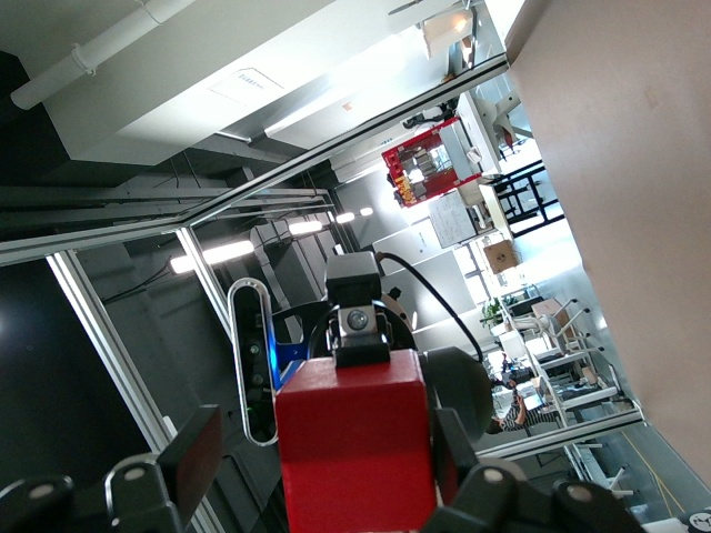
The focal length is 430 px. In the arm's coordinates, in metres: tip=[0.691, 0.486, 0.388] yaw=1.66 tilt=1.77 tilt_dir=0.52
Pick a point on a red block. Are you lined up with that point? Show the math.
Red block: pixel (353, 424)
Spot straight below the gripper: right of the picture
Error right in the picture: about -0.013 m
Error up in the picture: about 0.014 m
Picture right, in the arm's axes = (cos(yaw), sin(yaw)) = (cos(1.66), sin(1.66)) = (-0.089, 0.996)
Picture up, in the arm's axes = (-sin(yaw), cos(yaw)) = (-0.996, -0.089)
Move = error right * picture right + error up * picture up = -0.013 * (-0.089, 0.996) + 0.014 * (-0.996, -0.089) = (-0.013, -0.014) m
Goal = tip + move = (0.691, 0.486) + (-0.013, -0.014) = (0.678, 0.472) m
Length of the move = sqrt((-0.013)^2 + (-0.014)^2) = 0.019 m
Lined up (within 0.02 m)? 0.019 < 0.02, so yes
